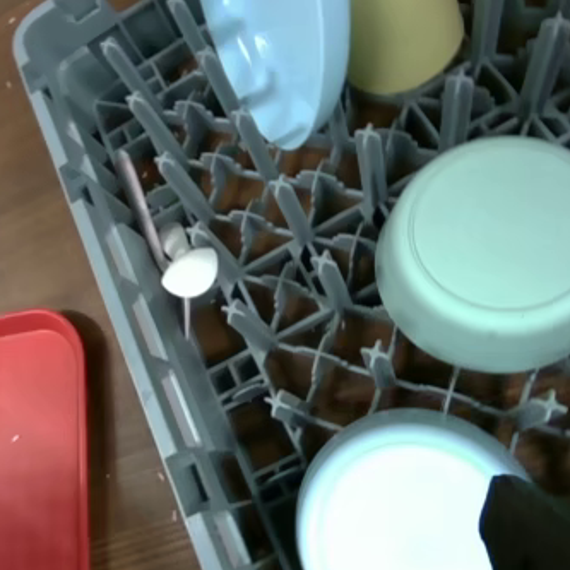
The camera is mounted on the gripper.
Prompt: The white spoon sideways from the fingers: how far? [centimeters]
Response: 1.8 cm to the left.

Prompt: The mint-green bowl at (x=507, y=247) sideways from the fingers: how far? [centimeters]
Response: 12.8 cm to the right.

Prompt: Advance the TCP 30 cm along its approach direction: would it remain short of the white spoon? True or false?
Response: False.

